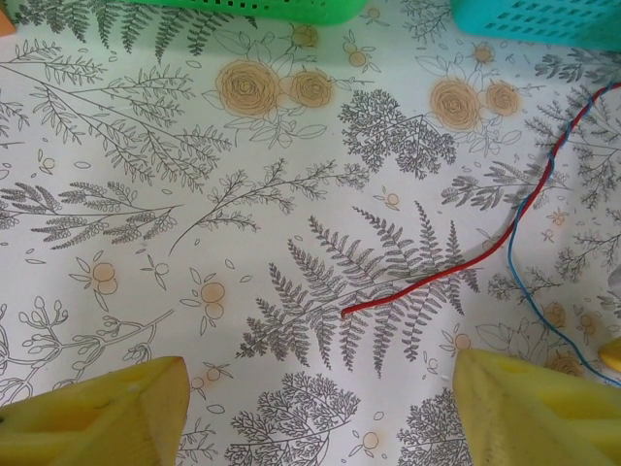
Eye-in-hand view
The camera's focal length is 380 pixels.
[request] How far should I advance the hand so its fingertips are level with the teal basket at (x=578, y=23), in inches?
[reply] 9.1
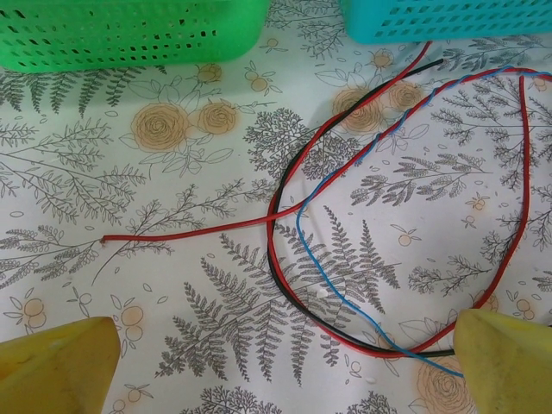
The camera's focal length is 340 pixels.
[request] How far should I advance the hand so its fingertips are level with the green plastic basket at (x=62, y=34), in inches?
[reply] 6.1
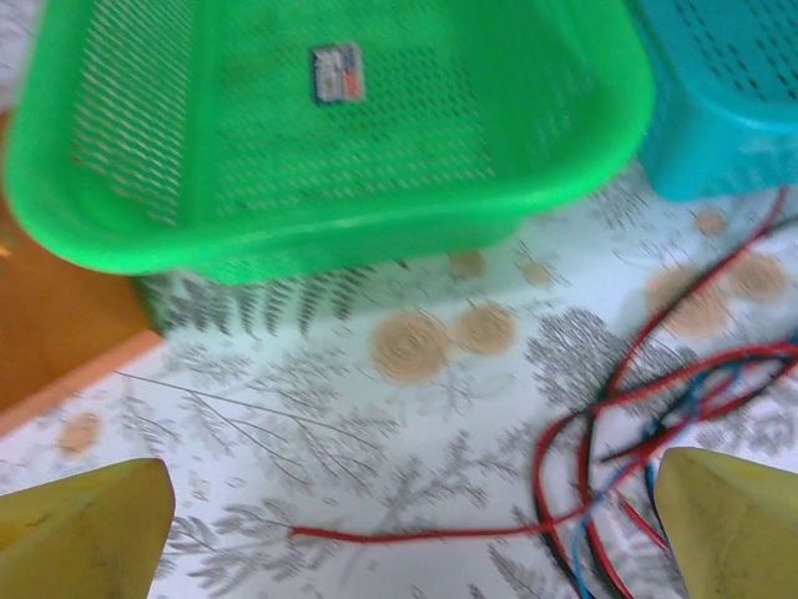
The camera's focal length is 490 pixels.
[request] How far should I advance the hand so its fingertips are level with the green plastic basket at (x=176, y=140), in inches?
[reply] 9.4
